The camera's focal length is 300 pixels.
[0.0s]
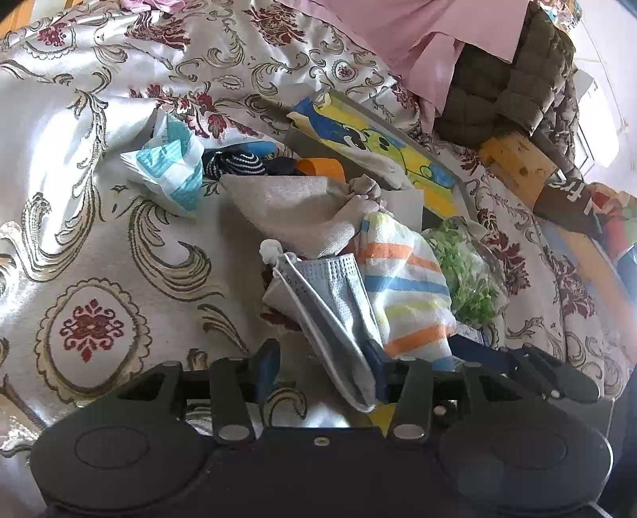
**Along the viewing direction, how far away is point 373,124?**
55 cm, roughly.

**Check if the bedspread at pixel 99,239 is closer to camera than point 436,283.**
Yes

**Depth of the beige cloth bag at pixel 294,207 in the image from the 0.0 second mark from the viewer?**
The depth is 20 cm.

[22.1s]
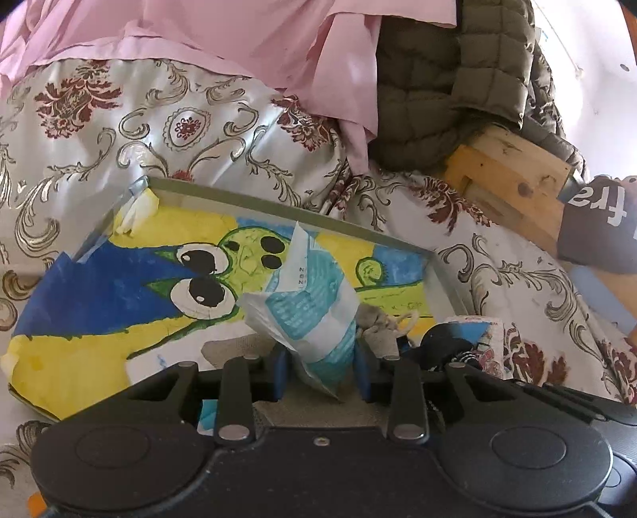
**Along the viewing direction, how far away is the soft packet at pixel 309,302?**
The soft packet at pixel 309,302 sits about 13 cm away.

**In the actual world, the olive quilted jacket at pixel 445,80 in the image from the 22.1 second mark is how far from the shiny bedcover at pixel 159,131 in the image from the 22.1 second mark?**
They're about 52 cm apart.

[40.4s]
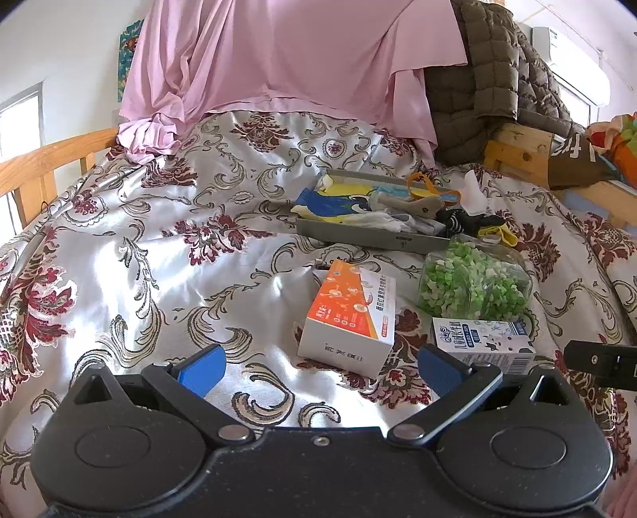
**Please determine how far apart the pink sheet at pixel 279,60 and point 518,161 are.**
The distance is about 86 cm.

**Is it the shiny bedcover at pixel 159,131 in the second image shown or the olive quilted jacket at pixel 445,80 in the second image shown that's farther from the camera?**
Looks like the olive quilted jacket.

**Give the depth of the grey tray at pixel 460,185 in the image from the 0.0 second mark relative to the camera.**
About 59 cm from the camera.

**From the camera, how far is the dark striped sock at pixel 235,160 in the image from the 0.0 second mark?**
Roughly 25 cm.

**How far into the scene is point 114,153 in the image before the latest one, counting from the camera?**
Somewhere near 26 cm.

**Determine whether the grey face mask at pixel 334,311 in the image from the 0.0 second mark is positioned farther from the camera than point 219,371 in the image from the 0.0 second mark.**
Yes

